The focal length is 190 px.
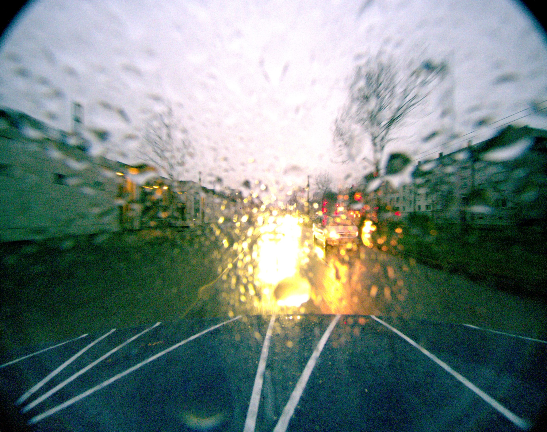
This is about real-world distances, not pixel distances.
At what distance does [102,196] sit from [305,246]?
48.1 ft

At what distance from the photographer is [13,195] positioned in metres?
9.06

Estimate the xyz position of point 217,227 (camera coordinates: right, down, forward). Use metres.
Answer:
(-7.31, 1.23, 24.65)

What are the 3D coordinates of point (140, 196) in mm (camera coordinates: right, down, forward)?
(-12227, -1925, 17453)

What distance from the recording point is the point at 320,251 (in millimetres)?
9289

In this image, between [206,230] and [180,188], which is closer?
[206,230]

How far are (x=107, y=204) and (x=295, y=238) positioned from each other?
14075 mm

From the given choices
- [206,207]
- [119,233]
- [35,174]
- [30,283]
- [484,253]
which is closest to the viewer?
[30,283]

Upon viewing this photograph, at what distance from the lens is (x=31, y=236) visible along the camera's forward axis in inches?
383

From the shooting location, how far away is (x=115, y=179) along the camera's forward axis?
14.7 metres

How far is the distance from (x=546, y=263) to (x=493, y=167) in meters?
42.6

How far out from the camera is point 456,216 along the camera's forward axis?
39809 mm

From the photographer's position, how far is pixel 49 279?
4.90m

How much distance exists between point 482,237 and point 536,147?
34.6m

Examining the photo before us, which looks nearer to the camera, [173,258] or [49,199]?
[173,258]

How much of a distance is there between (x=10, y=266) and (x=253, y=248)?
8.23 metres

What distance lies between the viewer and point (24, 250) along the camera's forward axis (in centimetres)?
813

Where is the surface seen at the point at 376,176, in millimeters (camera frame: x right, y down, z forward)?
(5644, -2280, 10600)

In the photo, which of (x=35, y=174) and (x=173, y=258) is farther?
(x=35, y=174)

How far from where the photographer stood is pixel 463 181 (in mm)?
38701

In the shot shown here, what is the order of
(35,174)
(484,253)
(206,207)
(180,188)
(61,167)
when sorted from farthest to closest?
(206,207)
(180,188)
(61,167)
(35,174)
(484,253)

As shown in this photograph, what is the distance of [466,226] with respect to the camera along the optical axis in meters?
31.9

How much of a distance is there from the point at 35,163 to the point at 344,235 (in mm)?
16043
